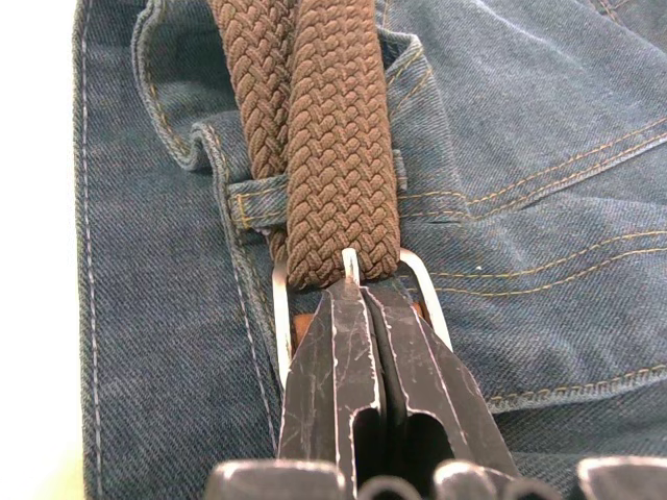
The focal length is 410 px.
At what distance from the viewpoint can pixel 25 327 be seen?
3.89 inches

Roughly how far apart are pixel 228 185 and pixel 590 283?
100 mm

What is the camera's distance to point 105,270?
0.109m

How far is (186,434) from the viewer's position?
91 mm

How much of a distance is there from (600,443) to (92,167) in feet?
0.509

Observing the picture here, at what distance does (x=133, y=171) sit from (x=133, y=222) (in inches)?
0.70

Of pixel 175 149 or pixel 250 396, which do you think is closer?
pixel 250 396

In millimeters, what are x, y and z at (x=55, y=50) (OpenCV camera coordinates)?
(-97, -69, 140)

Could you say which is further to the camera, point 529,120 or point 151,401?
point 529,120

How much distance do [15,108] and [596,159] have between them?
19.4 cm

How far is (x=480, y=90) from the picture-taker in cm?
14.9

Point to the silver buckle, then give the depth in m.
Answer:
[427, 292], 0.097 m

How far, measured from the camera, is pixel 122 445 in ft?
0.295

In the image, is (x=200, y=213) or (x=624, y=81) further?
(x=624, y=81)

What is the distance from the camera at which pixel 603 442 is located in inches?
3.75

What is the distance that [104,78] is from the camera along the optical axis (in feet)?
0.445

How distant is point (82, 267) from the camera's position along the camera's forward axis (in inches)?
4.26

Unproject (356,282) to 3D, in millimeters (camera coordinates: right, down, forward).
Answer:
(5, 8, 94)
